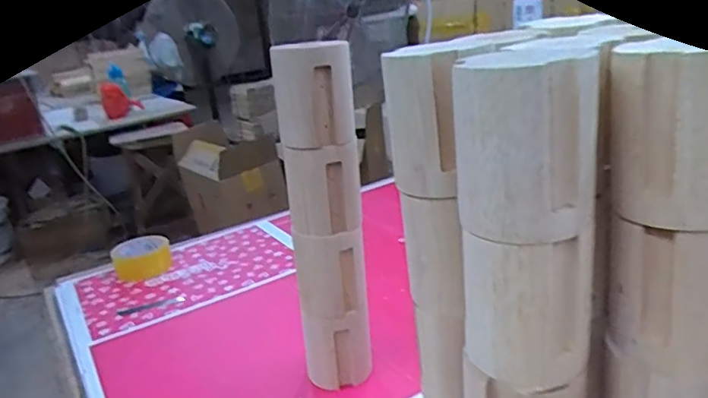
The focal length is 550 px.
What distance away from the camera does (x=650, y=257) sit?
13.31 inches

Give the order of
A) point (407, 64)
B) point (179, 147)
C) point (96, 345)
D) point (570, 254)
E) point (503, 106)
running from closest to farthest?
point (503, 106) < point (570, 254) < point (407, 64) < point (96, 345) < point (179, 147)

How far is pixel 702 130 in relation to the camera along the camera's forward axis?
29.3cm

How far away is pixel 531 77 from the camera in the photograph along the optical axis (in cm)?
28.3

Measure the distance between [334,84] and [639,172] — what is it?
0.324m

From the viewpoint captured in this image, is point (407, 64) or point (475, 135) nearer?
point (475, 135)

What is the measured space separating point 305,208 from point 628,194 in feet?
1.135

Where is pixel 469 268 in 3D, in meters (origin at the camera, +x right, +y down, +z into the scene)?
(0.074, 0.044, 0.354)

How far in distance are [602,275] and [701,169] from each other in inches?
4.41

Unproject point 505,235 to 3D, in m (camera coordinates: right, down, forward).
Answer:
(0.087, 0.021, 0.317)

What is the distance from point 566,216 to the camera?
310 millimetres

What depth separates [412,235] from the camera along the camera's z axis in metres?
0.429

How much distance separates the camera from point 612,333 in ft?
1.250

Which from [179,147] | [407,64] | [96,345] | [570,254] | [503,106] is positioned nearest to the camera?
[503,106]

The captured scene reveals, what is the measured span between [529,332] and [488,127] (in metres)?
0.126

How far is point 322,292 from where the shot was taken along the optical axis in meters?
0.627

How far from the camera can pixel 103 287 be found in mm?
1026

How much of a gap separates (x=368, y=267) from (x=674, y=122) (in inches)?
21.53

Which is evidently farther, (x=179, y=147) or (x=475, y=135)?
(x=179, y=147)

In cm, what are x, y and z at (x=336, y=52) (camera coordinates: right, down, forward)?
(-1.8, -15.1, 57.1)

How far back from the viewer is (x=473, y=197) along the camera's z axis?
1.074 ft

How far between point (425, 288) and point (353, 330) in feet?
0.757

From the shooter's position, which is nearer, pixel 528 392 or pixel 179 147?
pixel 528 392
